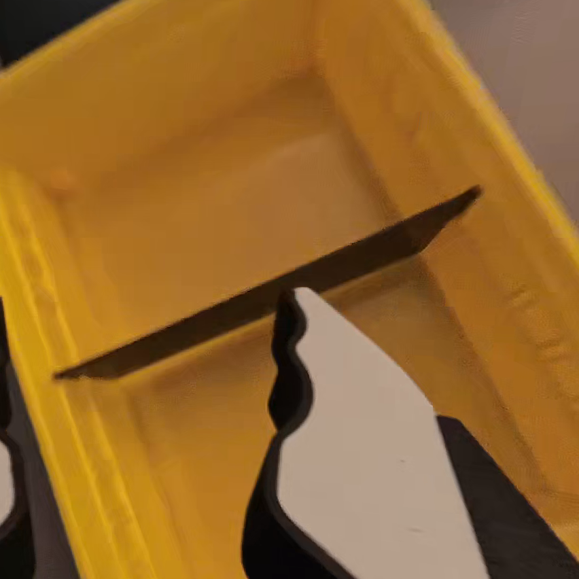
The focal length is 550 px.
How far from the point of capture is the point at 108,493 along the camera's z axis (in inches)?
9.37

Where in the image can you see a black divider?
(274, 285)

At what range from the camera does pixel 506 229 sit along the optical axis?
24.9cm

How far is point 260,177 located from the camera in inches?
13.35

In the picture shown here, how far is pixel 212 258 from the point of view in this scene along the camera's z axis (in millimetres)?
329

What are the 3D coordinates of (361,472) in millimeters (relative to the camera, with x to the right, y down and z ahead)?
(9, 27, 82)

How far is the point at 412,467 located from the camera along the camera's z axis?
0.086 metres

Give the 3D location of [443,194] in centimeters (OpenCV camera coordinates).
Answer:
(6.3, -4.1, 28.0)

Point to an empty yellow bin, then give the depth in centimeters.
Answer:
(204, 172), 34.1 centimeters

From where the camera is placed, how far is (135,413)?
307mm

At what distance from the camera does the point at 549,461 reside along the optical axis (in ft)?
0.952

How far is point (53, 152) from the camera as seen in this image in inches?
11.74
